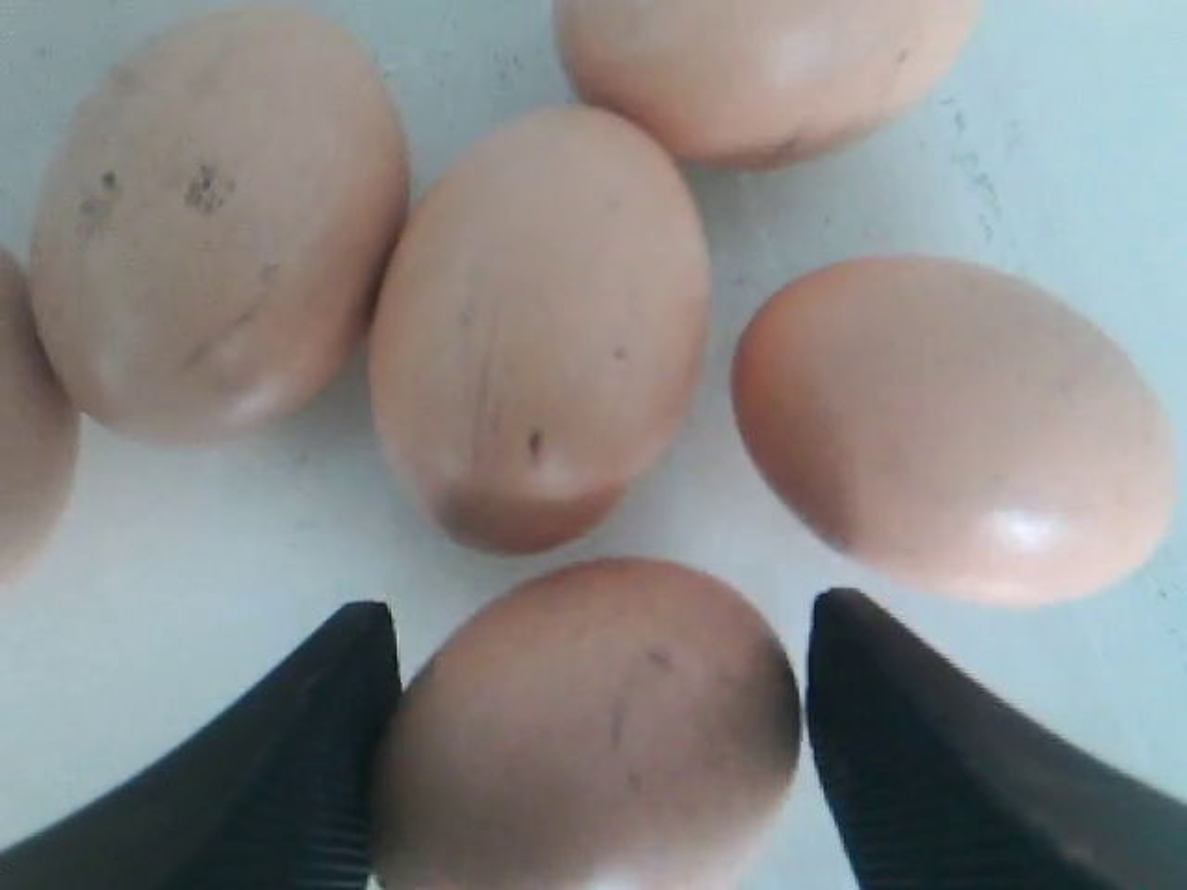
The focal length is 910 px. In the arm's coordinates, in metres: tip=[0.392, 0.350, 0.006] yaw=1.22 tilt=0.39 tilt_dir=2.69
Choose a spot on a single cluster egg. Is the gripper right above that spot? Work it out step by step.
Single cluster egg: at (594, 744)
Going straight down, the gripper lands at: (602, 665)
Error right in the picture ~ -0.003 m
Error up in the picture ~ -0.001 m
Picture right, in the arm's axes = (cos(yaw), sin(yaw)) = (cos(1.22), sin(1.22)) = (0.344, 0.939)
Picture up, in the arm's axes = (-sin(yaw), cos(yaw)) = (-0.939, 0.344)
Move = error right * picture right + error up * picture up = -0.003 * (0.344, 0.939) + (-0.001) * (-0.939, 0.344) = (0.000, -0.003) m
Target = tip + move = (0.392, 0.350) + (0.000, -0.003) = (0.392, 0.347) m
Length of the move = sqrt(0.000**2 + (-0.003)**2) = 0.003 m
Lined up (within 0.02 m)? 0.003 < 0.02, so yes
